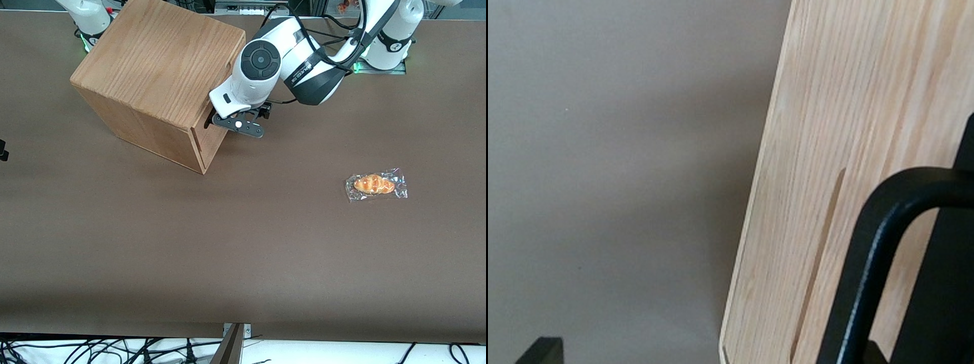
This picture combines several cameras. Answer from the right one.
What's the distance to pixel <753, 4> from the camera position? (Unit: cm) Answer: 33.5 cm.
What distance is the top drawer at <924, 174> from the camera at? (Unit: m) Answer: 0.120 m.
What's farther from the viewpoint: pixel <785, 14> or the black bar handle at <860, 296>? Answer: Pixel <785, 14>.
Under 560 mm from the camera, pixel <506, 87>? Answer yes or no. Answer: Yes.
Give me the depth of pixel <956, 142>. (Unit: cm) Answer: 14.0 cm.
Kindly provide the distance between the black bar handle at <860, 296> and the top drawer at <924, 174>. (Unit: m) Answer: 0.034 m.
